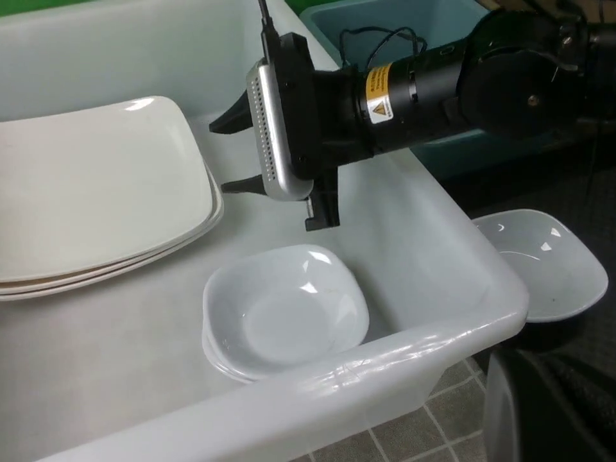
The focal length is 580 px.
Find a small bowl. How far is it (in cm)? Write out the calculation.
Pixel: (286, 318)
Edge pixels: (203, 335), (357, 283)
Span in pixels = sqrt((357 - 203)^2 + (335 - 283)^2) = 163 px
True span ≈ 13.3 cm
Distance = focal length * true span / span in pixels = 580 * 13.3 / 163 = 47.3 cm
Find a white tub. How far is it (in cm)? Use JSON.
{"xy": [63, 377], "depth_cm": 47.0}
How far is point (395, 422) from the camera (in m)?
0.442
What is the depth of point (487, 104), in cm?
33.6
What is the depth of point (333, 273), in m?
0.498
